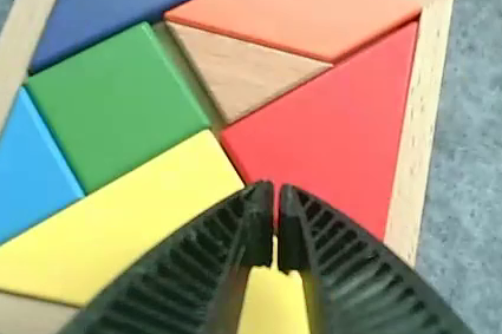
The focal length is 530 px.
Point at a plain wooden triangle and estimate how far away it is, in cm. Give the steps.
Position in the image: (239, 72)
Edges: (229, 121), (250, 43)
Span in pixels = sqrt((250 - 229)**2 + (121 - 43)**2) = 81 px
Real span ~ 2.4 cm
Depth = focal length * real span / span in pixels = 530 * 2.4 / 81 = 15.7 cm
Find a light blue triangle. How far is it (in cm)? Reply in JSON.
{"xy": [15, 185], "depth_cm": 13.2}
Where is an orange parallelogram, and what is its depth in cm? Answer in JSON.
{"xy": [293, 6], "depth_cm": 15.8}
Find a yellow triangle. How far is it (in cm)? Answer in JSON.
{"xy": [115, 226], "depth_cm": 13.2}
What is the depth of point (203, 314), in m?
0.085
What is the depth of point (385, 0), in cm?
16.3
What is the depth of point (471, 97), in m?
0.169
